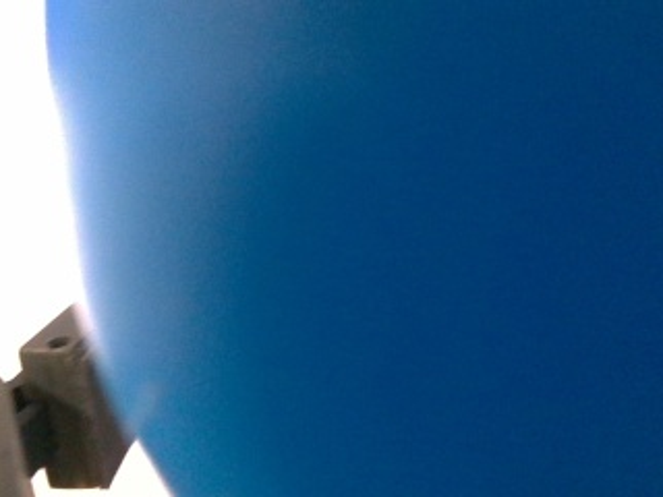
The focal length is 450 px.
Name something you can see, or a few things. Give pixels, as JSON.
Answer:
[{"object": "bottle", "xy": [421, 249]}]

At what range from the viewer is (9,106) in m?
0.252

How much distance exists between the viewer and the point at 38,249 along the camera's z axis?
195 millimetres

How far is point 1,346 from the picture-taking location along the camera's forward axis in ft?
0.552

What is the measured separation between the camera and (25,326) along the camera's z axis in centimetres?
17.4

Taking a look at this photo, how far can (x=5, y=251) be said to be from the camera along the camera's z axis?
0.194m
